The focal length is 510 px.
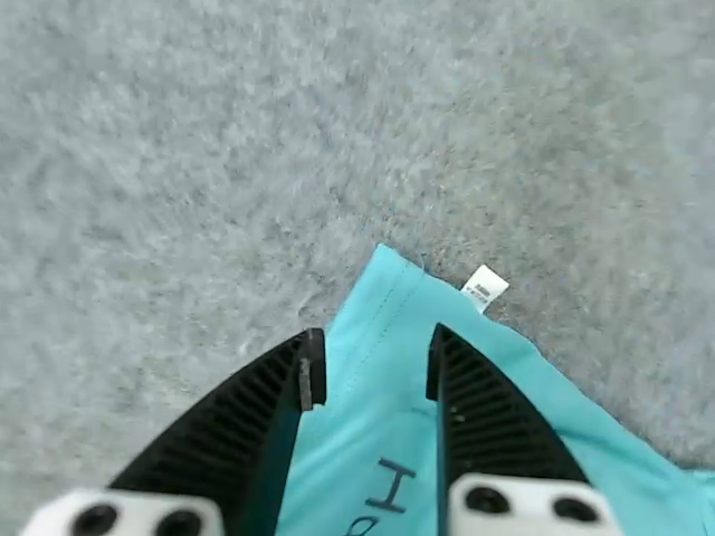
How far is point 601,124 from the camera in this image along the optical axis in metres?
0.193

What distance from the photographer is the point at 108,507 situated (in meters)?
0.073

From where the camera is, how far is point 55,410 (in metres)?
0.170

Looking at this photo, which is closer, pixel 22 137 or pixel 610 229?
pixel 22 137

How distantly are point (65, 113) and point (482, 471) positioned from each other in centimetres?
15.5

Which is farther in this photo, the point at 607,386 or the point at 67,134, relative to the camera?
the point at 607,386

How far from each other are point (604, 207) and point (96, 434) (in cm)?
20.3

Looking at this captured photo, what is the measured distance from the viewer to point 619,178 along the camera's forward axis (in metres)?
0.197

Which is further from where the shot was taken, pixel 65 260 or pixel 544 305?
pixel 544 305

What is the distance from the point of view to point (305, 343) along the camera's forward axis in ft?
0.401

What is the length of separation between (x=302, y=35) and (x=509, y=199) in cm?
9.5

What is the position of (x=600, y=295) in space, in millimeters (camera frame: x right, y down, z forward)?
(101, 13, 202)

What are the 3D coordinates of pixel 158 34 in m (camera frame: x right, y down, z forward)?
(-0.059, -0.072, 0.161)

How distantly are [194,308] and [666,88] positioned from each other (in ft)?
0.639

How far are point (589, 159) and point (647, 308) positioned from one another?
0.066 meters

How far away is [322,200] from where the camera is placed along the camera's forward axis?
7.00 inches

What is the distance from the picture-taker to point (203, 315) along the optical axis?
0.573 feet

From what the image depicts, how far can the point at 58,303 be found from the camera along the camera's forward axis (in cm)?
16.5

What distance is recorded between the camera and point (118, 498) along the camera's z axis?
0.074 m

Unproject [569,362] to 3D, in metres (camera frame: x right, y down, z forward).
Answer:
(0.089, 0.040, 0.204)

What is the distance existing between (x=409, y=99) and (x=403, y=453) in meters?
0.127
